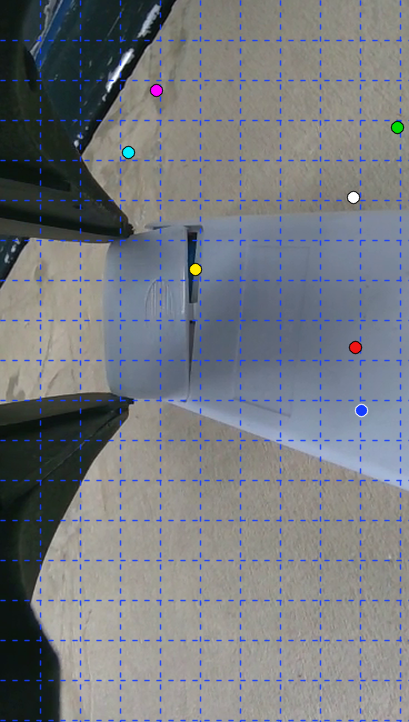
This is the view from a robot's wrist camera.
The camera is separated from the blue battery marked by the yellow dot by 13 cm.
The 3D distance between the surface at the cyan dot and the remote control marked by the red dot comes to 13 cm.
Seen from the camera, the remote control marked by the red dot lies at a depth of 9 cm.
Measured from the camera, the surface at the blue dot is 9 cm away.
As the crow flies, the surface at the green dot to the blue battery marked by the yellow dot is 6 cm.
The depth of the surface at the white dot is 12 cm.
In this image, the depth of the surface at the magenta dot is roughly 17 cm.
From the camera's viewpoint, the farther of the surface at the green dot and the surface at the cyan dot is the surface at the cyan dot.
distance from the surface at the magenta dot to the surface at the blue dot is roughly 14 cm
